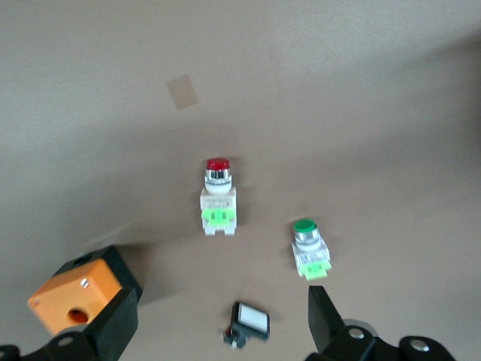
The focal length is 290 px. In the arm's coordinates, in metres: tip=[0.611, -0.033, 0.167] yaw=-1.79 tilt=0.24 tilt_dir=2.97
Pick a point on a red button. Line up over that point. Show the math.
Red button: at (216, 163)
Going straight down, the gripper lands at: (230, 197)
Error right in the picture ≈ -0.014 m
Error up in the picture ≈ 0.035 m
Picture right, in the arm's axes = (cos(yaw), sin(yaw)) = (cos(-1.79), sin(-1.79)) = (-0.217, -0.976)
Picture up, in the arm's axes = (-sin(yaw), cos(yaw)) = (0.976, -0.217)
Move = error right × picture right + error up × picture up = -0.014 × (-0.217, -0.976) + 0.035 × (0.976, -0.217) = (0.037, 0.006) m
New position = tip + move = (0.611, -0.033) + (0.037, 0.006) = (0.648, -0.027) m
Distance to move = √(0.037² + 0.006²) = 0.037 m
Already lined up (within 0.02 m)? 0.037 ≥ 0.02, so no
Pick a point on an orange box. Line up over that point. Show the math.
Orange box: at (74, 296)
Going straight down, the gripper lands at: (230, 197)
Error right in the picture ≈ -0.160 m
Error up in the picture ≈ -0.087 m
Picture right, in the arm's axes = (cos(yaw), sin(yaw)) = (cos(-1.79), sin(-1.79)) = (-0.217, -0.976)
Picture up, in the arm's axes = (-sin(yaw), cos(yaw)) = (0.976, -0.217)
Move = error right × picture right + error up × picture up = -0.160 × (-0.217, -0.976) + (-0.087) × (0.976, -0.217) = (-0.050, 0.175) m
New position = tip + move = (0.611, -0.033) + (-0.050, 0.175) = (0.561, 0.142) m
Distance to move = √((-0.050)² + 0.175²) = 0.182 m
Already lined up (within 0.02 m)? 0.182 ≥ 0.02, so no
